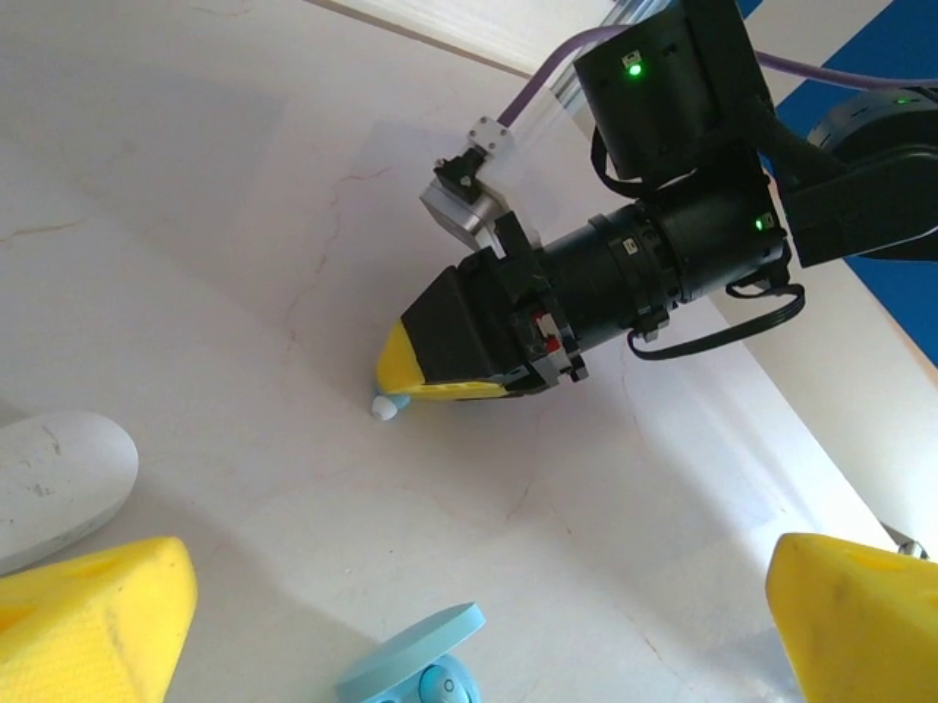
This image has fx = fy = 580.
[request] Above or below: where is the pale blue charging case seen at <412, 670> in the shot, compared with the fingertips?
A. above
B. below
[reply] B
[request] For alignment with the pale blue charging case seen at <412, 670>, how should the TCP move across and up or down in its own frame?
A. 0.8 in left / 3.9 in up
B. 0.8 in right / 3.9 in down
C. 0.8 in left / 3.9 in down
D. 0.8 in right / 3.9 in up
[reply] C
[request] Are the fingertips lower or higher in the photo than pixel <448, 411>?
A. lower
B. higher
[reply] A
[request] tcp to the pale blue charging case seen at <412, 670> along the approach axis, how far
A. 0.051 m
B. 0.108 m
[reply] A
